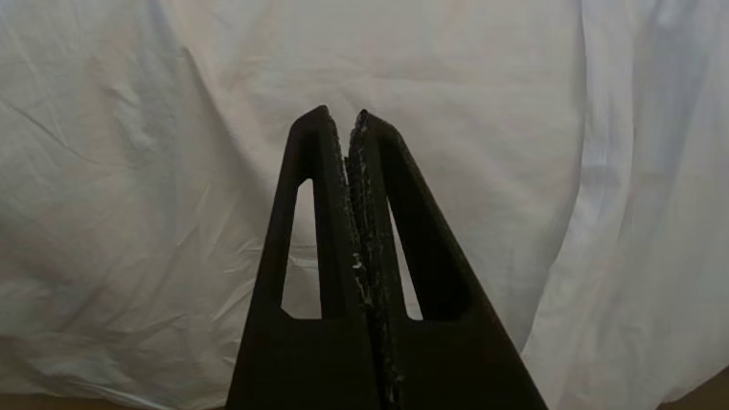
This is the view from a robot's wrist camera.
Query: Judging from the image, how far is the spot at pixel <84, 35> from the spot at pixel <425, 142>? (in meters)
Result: Looks like 0.256 m.
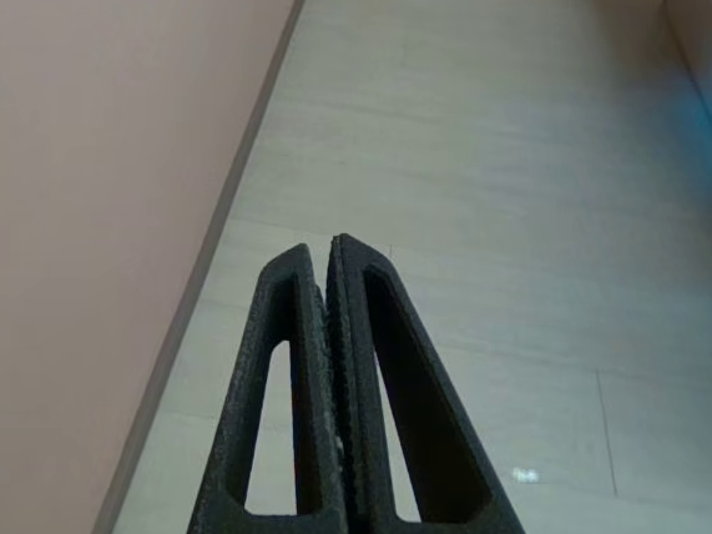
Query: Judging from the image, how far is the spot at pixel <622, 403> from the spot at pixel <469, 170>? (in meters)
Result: Looks like 0.547 m.
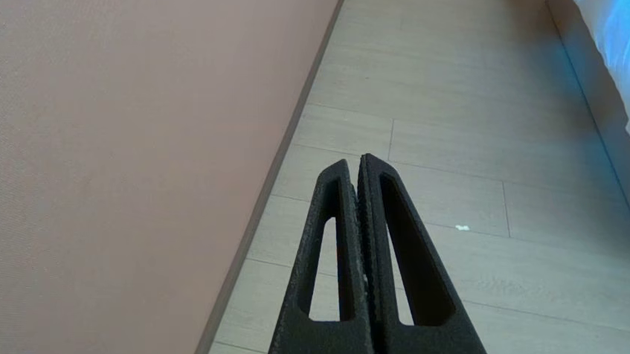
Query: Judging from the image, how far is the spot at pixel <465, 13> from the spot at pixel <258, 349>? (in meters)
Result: Looks like 1.725 m.
